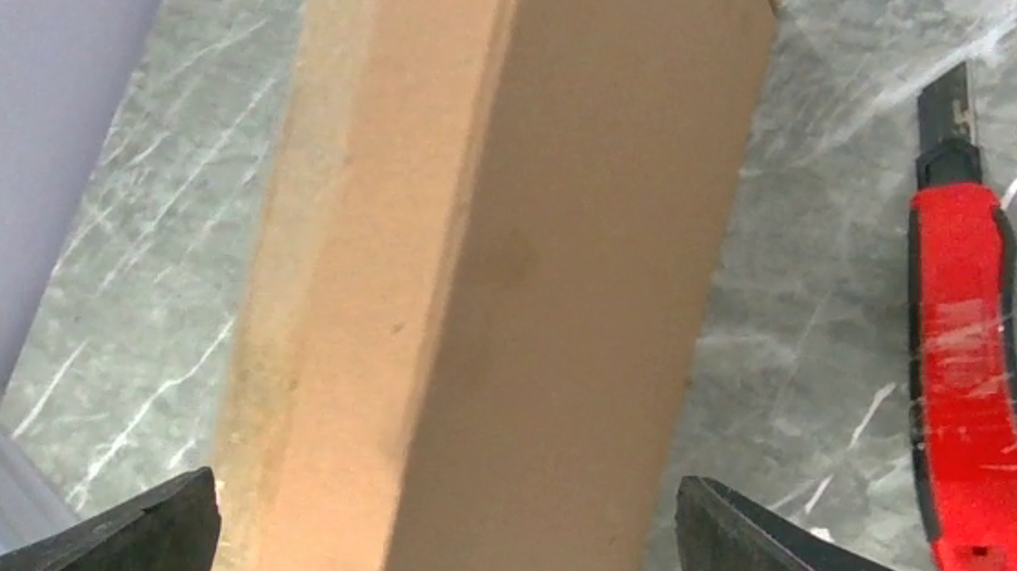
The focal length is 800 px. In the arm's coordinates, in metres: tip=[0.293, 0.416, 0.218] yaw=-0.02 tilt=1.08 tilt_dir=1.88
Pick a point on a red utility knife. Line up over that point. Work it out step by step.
Red utility knife: pixel (984, 487)
Spot straight below the gripper: (726, 492)
Offset right in the image ≈ 0.089 m
Offset up in the image ≈ 0.002 m
Image right, in the arm's axes = (cos(yaw), sin(yaw)) = (cos(-0.02), sin(-0.02)) = (1.000, -0.020)
Image up, in the arm's axes = (-sin(yaw), cos(yaw)) = (0.020, 1.000)
Move = offset right × image right + offset up × image up = 0.089 × (1.000, -0.020) + 0.002 × (0.020, 1.000) = (0.089, 0.000) m
Target = tip + move = (0.293, 0.416) + (0.089, 0.000) = (0.382, 0.416) m
Length of the move = √(0.089² + 0.000²) = 0.089 m
Already lined up (within 0.02 m)? 0.089 ≥ 0.02, so no
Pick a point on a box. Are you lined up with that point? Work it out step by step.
Box: pixel (524, 94)
Spot straight below the gripper: (726, 492)
Offset right in the image ≈ 0.002 m
Offset up in the image ≈ 0.092 m
Image right, in the arm's axes = (cos(yaw), sin(yaw)) = (cos(-0.02), sin(-0.02)) = (1.000, -0.020)
Image up, in the arm's axes = (-sin(yaw), cos(yaw)) = (0.020, 1.000)
Move = offset right × image right + offset up × image up = 0.002 × (1.000, -0.020) + 0.092 × (0.020, 1.000) = (0.004, 0.092) m
Target = tip + move = (0.293, 0.416) + (0.004, 0.092) = (0.297, 0.508) m
Length of the move = √(0.004² + 0.092²) = 0.092 m
Lined up (within 0.02 m)? 0.092 ≥ 0.02, so no
